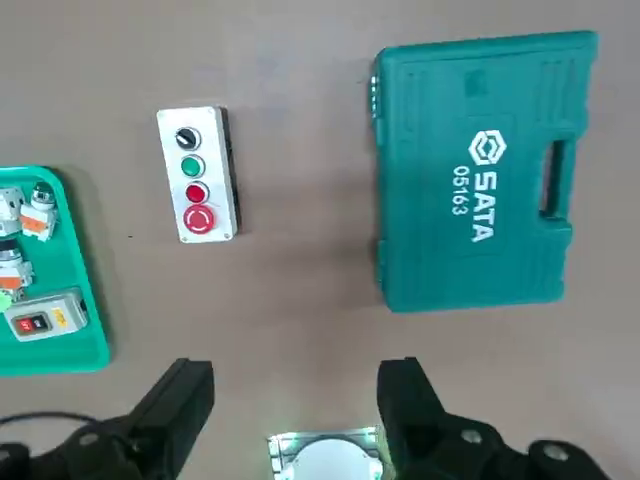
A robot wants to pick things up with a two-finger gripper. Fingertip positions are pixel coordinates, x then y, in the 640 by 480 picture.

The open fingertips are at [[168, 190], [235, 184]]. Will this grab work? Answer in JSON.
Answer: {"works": true}

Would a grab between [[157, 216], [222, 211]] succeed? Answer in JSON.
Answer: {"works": false, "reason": "off_balance"}

